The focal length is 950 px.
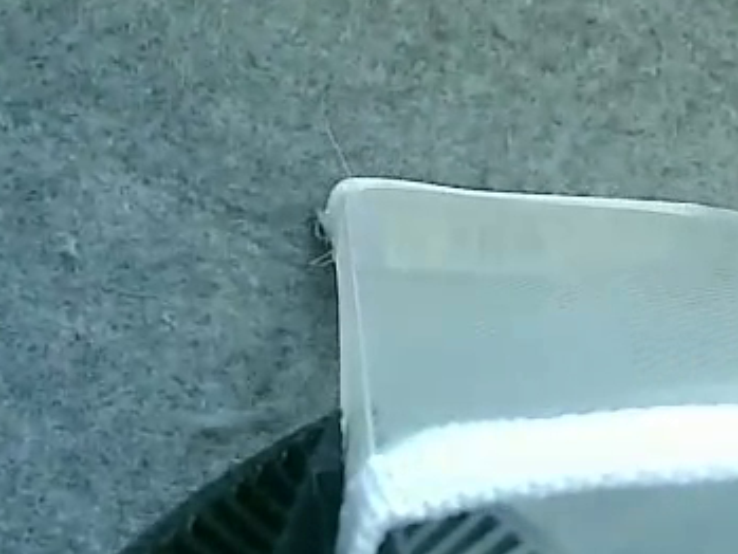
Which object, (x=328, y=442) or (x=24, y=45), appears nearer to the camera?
(x=328, y=442)

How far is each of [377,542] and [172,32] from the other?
0.797ft

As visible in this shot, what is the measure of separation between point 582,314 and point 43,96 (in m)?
0.184

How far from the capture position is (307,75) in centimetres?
31.2

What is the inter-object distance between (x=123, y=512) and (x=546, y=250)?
15.0 centimetres

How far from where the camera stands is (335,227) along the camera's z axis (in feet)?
0.986

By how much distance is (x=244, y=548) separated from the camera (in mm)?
109

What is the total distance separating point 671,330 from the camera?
269 mm

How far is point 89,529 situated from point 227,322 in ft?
0.244

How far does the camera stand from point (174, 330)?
0.975 ft

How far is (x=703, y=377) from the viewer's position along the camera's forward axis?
0.257 m

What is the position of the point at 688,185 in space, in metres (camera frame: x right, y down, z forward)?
(0.102, -0.029, 0.305)

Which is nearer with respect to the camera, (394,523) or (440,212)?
(394,523)

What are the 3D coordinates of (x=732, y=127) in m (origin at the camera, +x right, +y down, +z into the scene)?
(0.117, -0.048, 0.309)

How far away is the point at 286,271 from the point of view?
0.300 meters

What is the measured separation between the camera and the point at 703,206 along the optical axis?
304 mm

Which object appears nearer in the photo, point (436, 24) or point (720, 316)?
point (720, 316)
